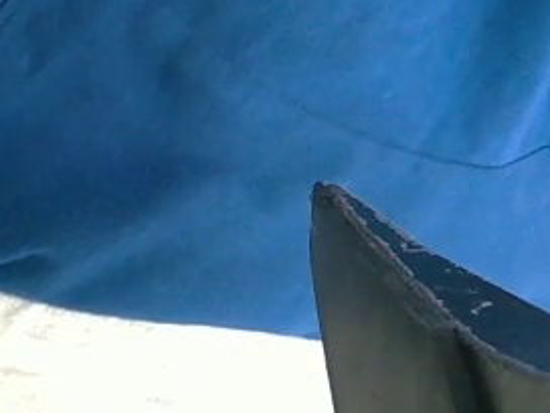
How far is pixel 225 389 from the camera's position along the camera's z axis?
294 mm

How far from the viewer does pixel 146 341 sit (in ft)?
0.850

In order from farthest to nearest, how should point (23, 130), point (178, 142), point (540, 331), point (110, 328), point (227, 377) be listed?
point (227, 377)
point (110, 328)
point (178, 142)
point (23, 130)
point (540, 331)

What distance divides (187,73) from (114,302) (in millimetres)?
69

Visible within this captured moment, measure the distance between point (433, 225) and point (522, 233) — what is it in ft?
0.152

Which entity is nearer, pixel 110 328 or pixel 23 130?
pixel 23 130

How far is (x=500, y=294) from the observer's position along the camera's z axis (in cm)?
9.8

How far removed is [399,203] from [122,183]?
0.091m

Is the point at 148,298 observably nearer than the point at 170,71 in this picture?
No

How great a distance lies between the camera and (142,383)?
270 millimetres

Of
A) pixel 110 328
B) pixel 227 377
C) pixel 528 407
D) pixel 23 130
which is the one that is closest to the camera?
pixel 528 407

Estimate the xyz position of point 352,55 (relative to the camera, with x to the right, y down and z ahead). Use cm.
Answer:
(2.1, -4.2, 21.9)

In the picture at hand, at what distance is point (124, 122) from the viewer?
204 mm

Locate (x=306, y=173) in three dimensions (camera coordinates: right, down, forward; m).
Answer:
(0.009, -0.010, 0.235)

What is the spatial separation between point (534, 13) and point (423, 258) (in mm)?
149

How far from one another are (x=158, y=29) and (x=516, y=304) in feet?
0.410

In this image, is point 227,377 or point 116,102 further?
point 227,377

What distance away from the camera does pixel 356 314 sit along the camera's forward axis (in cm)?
11.7

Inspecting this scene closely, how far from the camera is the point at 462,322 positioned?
0.088m

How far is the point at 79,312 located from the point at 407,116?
110 millimetres

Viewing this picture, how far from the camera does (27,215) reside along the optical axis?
20.0cm

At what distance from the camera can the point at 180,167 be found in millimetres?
220

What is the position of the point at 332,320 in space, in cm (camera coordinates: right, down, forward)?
(0.9, 1.8, 13.3)
